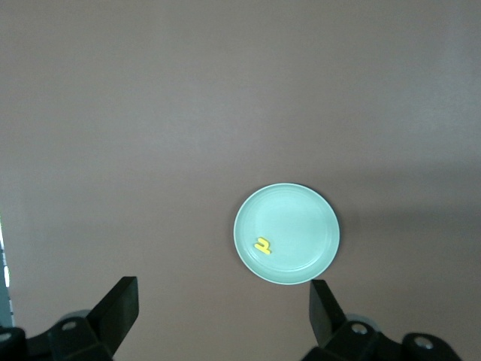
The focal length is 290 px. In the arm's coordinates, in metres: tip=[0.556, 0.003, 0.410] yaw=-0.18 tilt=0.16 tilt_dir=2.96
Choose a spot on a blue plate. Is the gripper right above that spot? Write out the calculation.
Blue plate: at (286, 226)
Going straight down, the gripper lands at: (270, 196)
Offset right in the image ≈ 0.031 m
Offset up in the image ≈ -0.058 m
Image right, in the arm's axes = (cos(yaw), sin(yaw)) = (cos(-0.18), sin(-0.18)) = (0.984, -0.179)
Image up, in the arm's axes = (-sin(yaw), cos(yaw)) = (0.179, 0.984)
Move = offset right × image right + offset up × image up = 0.031 × (0.984, -0.179) + (-0.058) × (0.179, 0.984) = (0.020, -0.063) m
Goal = tip + move = (0.556, 0.003) + (0.020, -0.063) = (0.576, -0.060) m
Distance to move = √(0.020² + (-0.063)²) = 0.066 m
Lined up (within 0.02 m)? 0.066 ≥ 0.02, so no
